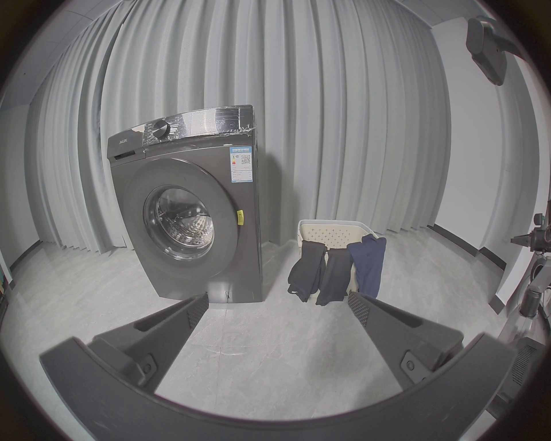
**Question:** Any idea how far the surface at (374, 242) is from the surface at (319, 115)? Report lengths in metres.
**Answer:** 0.816 metres

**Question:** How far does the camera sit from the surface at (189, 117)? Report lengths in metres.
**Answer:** 0.360 metres

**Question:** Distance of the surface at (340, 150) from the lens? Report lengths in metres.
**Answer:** 0.922 metres

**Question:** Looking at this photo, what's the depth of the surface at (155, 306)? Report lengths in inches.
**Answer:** 23.9 inches

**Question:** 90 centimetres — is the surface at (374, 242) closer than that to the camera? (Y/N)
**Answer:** Y

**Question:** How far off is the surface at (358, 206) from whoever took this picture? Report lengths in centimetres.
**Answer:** 113.4 centimetres

